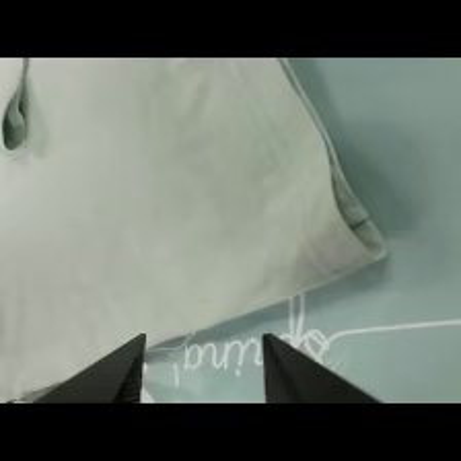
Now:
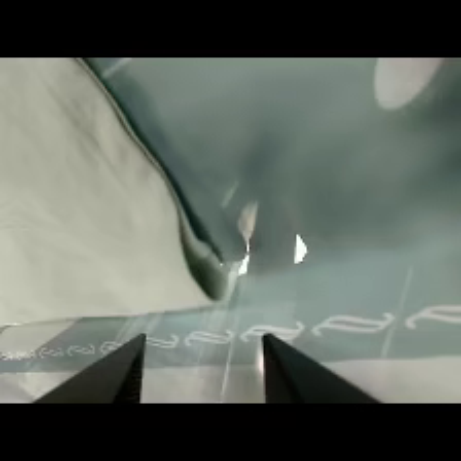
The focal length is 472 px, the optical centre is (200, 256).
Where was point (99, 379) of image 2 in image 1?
on the gripper
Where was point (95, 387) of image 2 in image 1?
on the gripper
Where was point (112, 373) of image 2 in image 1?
on the gripper
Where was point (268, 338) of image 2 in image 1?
on the gripper
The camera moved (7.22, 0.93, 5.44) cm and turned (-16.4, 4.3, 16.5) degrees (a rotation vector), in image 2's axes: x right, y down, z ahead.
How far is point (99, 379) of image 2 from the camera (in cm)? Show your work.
Match in image 1: it moves with the camera, so can't triangulate
Depth by eye ~ 14.5 cm
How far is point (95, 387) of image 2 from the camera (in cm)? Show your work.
Match in image 1: it moves with the camera, so can't triangulate
Depth by eye ~ 13.9 cm
